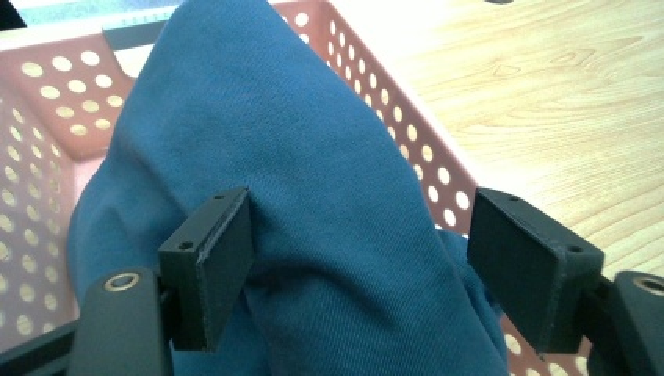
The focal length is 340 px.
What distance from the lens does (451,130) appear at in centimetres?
28.0

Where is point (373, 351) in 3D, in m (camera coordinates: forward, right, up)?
(0.090, 0.011, -0.043)

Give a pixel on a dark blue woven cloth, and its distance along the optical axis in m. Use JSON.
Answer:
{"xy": [313, 174], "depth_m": 0.100}

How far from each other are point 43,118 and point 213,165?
7.19 inches

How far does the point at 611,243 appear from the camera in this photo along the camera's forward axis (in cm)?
22.6

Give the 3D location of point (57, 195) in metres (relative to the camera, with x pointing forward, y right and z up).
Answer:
(0.207, -0.169, -0.004)

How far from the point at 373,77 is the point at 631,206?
0.695ft

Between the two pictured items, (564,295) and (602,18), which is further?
(602,18)

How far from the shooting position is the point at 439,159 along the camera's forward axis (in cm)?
16.5

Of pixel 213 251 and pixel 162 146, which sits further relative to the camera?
pixel 162 146

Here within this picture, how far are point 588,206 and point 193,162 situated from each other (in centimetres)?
26.5

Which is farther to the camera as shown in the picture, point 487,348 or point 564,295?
point 487,348

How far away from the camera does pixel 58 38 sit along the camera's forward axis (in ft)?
0.630

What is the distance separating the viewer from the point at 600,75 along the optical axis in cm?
33.1

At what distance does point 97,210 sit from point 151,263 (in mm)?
49

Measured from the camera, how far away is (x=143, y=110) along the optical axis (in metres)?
0.140

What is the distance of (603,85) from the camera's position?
1.059ft

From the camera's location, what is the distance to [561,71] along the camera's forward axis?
1.091ft
